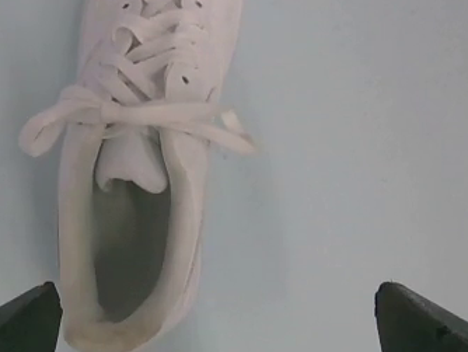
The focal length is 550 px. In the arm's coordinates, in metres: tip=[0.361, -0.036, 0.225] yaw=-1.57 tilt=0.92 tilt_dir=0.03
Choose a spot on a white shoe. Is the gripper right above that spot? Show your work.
White shoe: pixel (140, 110)
Going straight down, the gripper lands at: (233, 266)
Gap right in the picture ≈ -0.039 m
Gap up in the picture ≈ 0.074 m
Picture right, in the arm's axes = (cos(yaw), sin(yaw)) = (cos(-1.57), sin(-1.57)) = (0.001, -1.000)
Picture up, in the arm's axes = (-sin(yaw), cos(yaw)) = (1.000, 0.001)
Move = gap right · picture right + gap up · picture up = -0.039 · (0.001, -1.000) + 0.074 · (1.000, 0.001) = (0.074, 0.039) m
Goal = tip + move = (0.361, -0.036) + (0.074, 0.039) = (0.435, 0.003) m
Length of the move = √(0.074² + 0.039²) = 0.084 m
Lined up (within 0.02 m)? 0.084 ≥ 0.02, so no
